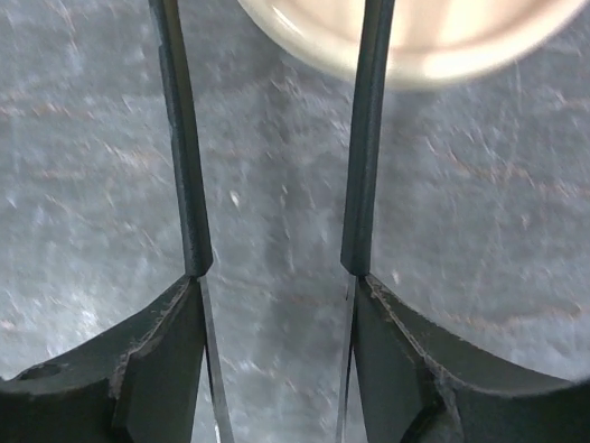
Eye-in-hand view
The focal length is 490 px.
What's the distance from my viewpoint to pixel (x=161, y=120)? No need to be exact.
20 centimeters.
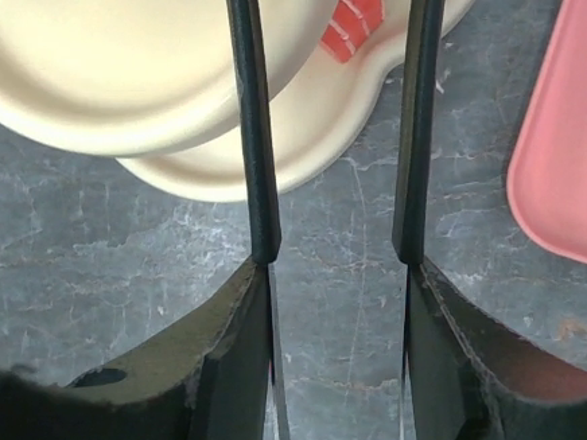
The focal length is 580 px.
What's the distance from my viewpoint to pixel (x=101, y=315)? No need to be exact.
33 centimeters.
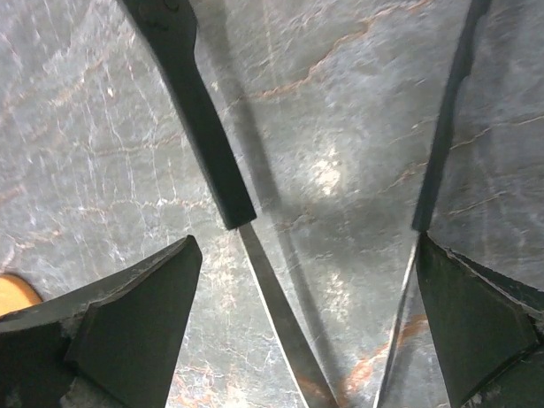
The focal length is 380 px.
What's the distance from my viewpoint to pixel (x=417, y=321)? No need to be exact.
15 centimeters.
